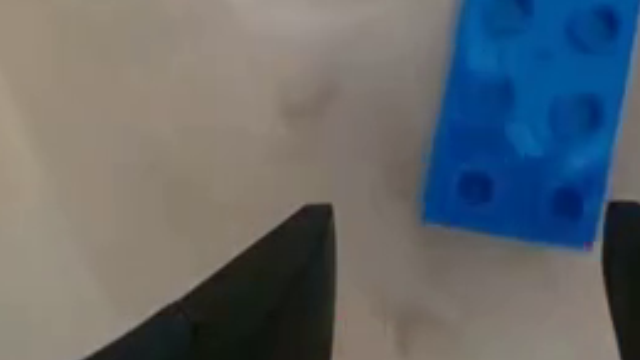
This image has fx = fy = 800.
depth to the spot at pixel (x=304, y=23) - 15.7 centimeters
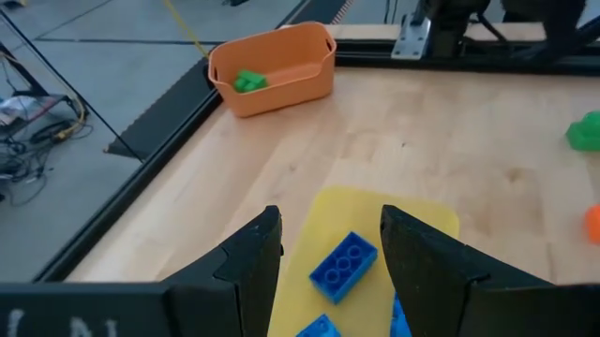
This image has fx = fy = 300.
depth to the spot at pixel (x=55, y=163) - 210.8 centimeters
